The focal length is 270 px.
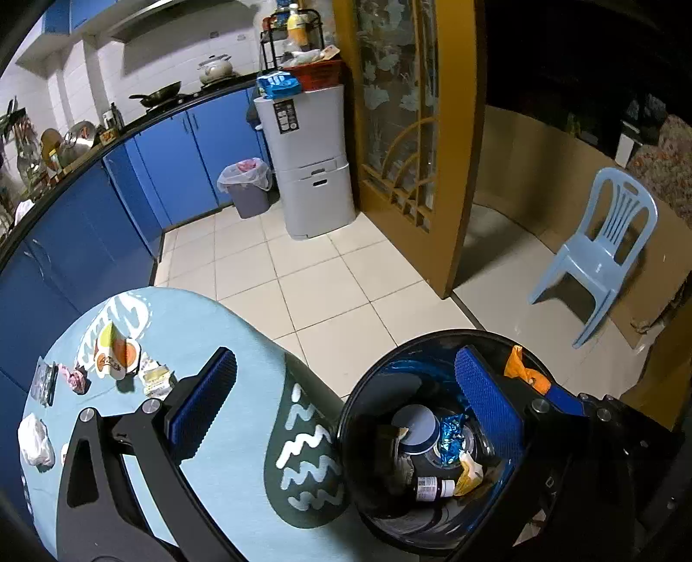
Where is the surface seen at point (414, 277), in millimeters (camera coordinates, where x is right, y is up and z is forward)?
(281, 2, 1058)

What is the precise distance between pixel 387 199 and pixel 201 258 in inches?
39.81

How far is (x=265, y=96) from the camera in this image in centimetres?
82.4

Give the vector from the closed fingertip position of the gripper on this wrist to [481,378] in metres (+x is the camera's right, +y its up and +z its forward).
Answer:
(0.051, -0.003, -0.046)

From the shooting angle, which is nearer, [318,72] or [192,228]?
[318,72]

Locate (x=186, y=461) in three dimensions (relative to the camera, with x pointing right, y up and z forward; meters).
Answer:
(-0.129, -0.150, 0.149)

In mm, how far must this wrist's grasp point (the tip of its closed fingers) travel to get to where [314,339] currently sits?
803

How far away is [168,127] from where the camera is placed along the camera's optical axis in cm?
111.1

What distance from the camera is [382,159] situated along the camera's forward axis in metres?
1.002

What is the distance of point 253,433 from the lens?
0.171 metres

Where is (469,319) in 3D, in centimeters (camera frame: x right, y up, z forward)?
(45.0, -15.2, 88.4)

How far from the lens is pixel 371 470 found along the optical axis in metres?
0.305

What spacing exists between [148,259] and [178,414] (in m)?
1.578

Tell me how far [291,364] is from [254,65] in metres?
2.123

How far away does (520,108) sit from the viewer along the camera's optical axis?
0.964 m

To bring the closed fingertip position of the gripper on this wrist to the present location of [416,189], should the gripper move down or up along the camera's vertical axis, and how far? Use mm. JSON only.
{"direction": "up", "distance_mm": 338}

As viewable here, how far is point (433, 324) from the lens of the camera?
89.4 cm

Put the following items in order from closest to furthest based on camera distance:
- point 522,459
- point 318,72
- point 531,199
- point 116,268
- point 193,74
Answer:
point 522,459 < point 318,72 < point 116,268 < point 531,199 < point 193,74

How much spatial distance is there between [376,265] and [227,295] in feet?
2.179

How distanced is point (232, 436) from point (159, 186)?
1733mm

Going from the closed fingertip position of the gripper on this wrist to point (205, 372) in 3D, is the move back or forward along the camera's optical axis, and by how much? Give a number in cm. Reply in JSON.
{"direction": "back", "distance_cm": 4.6}

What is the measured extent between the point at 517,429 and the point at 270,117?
3.584 ft

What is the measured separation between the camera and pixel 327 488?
0.142 meters

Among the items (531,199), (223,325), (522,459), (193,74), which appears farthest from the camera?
(193,74)

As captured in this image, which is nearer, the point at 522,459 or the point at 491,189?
the point at 522,459

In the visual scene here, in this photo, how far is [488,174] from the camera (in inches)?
50.55

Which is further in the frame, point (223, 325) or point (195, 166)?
point (195, 166)
